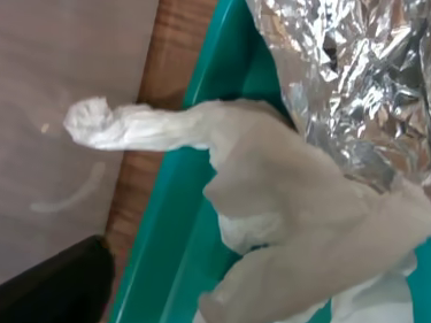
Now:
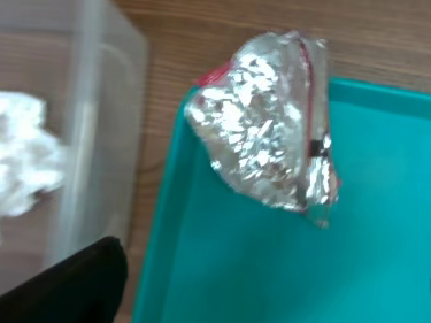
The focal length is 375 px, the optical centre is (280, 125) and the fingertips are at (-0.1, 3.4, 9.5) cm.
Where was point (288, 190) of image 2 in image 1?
[420, 175]
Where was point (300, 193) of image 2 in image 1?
out of view
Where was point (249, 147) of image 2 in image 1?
[354, 77]
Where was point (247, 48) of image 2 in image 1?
out of view
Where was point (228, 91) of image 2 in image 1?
out of view
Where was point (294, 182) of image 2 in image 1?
out of view
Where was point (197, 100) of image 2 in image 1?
out of view
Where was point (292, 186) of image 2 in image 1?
[428, 170]
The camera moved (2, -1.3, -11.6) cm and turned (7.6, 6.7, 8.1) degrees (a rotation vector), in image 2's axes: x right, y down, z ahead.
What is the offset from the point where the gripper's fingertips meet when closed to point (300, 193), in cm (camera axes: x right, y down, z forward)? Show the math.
Match in image 1: out of view, so can't triangulate
Estimated depth ≈ 21.8 cm
Right of the camera = (x - centre x) × depth / focal length = (300 - 280) × 21.8 / 375 = 1.2 cm
Down from the camera = (y - centre y) × depth / focal length = (193 - 125) × 21.8 / 375 = 4.0 cm
Offset = (right, down, depth) - fingertips = (1.2, 4.0, 21.8) - (-0.1, 3.4, 9.5) = (1.3, 0.6, 12.3) cm
Would closing now pinch that exact spot? no
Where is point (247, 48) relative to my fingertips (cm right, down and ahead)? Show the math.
Match in image 1: out of view, so can't triangulate
Estimated depth ≈ 23.3 cm
Right of the camera = (x - centre x) × depth / focal length = (247 - 280) × 23.3 / 375 = -2.1 cm
Down from the camera = (y - centre y) × depth / focal length = (48 - 125) × 23.3 / 375 = -4.8 cm
Offset = (right, down, depth) - fingertips = (-2.1, -4.8, 23.3) - (-0.1, 3.4, 9.5) = (-2.0, -8.2, 13.8) cm
Would closing now pinch that exact spot? no
